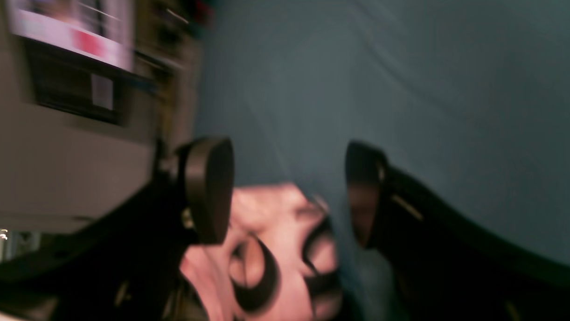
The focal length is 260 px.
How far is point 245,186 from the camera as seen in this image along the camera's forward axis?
33.8 centimetres

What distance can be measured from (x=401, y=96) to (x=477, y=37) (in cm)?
4.8

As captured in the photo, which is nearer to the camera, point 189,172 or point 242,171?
point 189,172

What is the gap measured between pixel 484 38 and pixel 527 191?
80 millimetres

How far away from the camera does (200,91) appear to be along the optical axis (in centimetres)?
57.3

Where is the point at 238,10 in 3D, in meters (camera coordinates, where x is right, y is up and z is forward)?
(-0.081, 0.260, 0.442)

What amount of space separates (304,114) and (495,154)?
0.523 ft

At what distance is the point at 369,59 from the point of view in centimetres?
19.2

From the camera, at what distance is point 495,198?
11.9 centimetres

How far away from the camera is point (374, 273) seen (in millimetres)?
168

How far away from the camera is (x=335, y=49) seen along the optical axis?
0.737 ft

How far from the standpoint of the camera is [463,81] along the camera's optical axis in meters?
0.136

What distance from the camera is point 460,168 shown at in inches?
5.26

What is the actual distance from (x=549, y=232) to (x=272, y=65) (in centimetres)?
29.0

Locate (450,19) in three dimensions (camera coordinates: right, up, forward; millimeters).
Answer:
(96, 81, 145)

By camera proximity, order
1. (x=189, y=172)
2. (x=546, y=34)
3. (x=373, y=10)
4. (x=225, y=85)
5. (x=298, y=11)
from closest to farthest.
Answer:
(x=189, y=172), (x=546, y=34), (x=373, y=10), (x=298, y=11), (x=225, y=85)

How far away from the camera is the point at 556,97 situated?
106mm

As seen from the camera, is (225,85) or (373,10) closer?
(373,10)

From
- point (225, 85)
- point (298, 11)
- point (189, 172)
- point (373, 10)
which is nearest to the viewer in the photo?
point (189, 172)

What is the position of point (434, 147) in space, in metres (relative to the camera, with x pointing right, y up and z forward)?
(0.086, 0.008, 0.146)

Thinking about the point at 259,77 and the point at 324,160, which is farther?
the point at 259,77

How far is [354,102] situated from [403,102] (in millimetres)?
41
